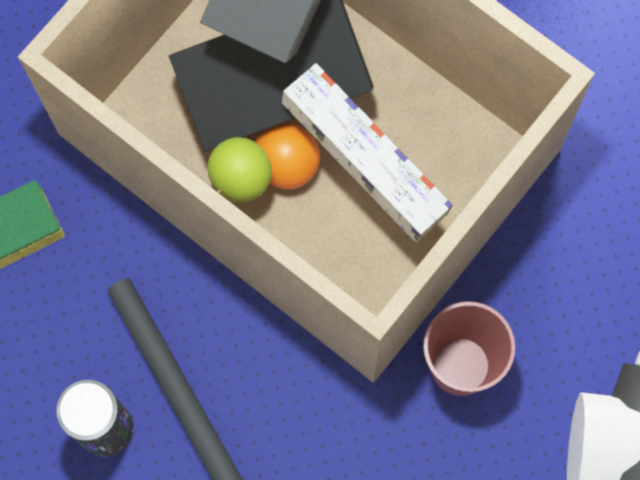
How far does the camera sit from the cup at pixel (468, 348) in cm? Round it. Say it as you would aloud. one hundred fifty-nine centimetres
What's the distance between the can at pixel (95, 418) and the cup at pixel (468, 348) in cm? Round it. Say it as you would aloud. thirty-seven centimetres
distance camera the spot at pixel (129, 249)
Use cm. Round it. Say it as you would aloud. one hundred sixty-two centimetres
